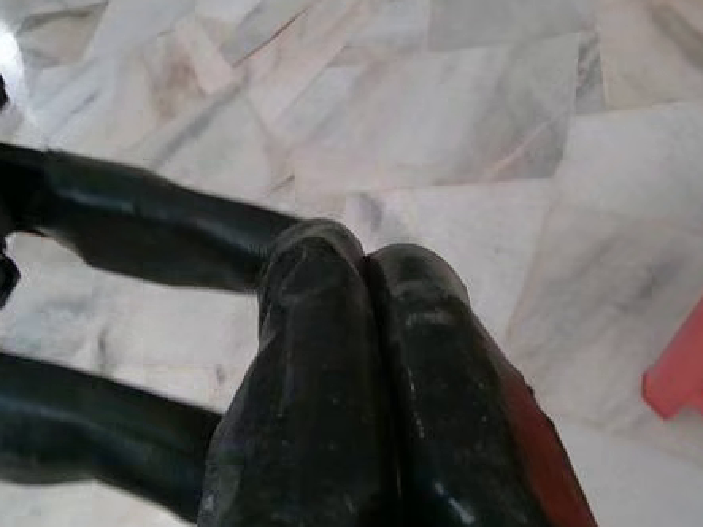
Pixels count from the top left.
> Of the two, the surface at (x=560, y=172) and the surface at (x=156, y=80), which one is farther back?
The surface at (x=156, y=80).
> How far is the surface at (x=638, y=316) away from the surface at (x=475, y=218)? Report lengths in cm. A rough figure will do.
29 centimeters.
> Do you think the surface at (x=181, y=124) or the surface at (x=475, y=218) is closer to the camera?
The surface at (x=475, y=218).
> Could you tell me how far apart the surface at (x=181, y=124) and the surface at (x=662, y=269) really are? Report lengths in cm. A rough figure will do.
100 centimeters.
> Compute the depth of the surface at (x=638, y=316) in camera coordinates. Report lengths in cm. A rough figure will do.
90 centimeters.
